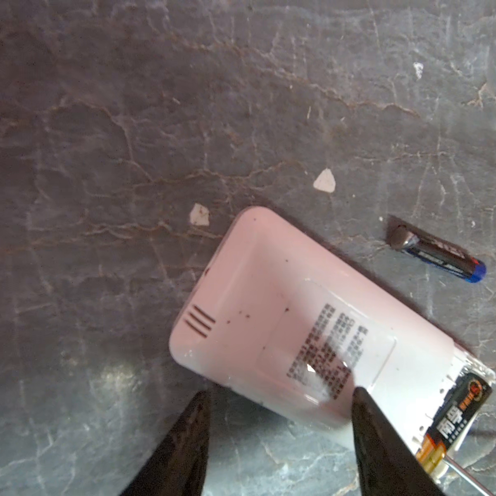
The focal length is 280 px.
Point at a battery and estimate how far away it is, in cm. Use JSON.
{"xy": [408, 240], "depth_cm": 10.7}
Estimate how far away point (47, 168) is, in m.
0.086
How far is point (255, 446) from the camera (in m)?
0.107
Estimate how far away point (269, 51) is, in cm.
10.0
